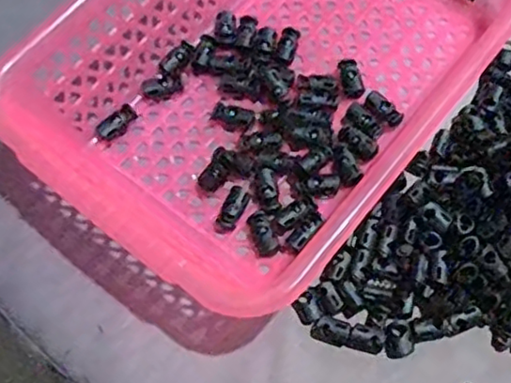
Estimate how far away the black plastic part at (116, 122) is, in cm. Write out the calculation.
Endpoints: (98, 139), (135, 109)
Actual span ≈ 3.2 cm
Span in pixels = sqrt((135 - 98)^2 + (139 - 109)^2) = 48 px
Focal length ≈ 610 px
Distance = focal length * actual span / span in pixels = 610 * 3.2 / 48 = 40.7 cm
